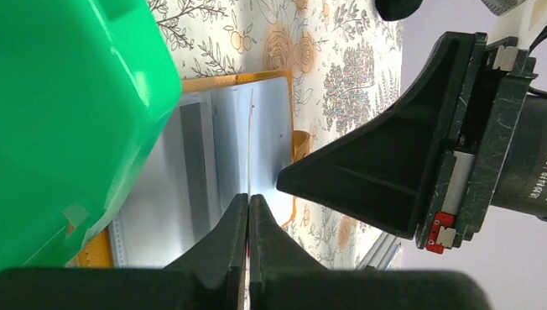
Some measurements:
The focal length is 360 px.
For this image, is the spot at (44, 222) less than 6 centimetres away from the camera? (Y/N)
N
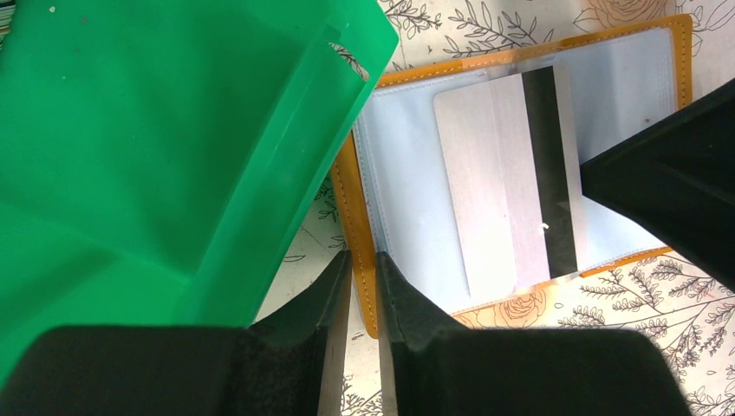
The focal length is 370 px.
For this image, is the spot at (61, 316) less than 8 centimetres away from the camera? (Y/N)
N
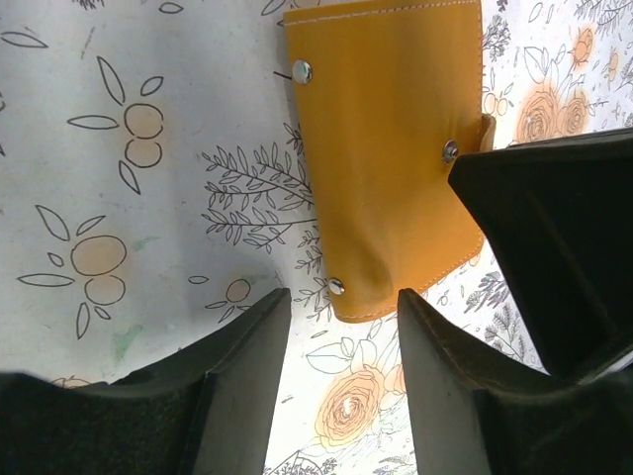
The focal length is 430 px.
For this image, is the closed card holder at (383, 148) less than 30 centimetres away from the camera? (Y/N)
Y
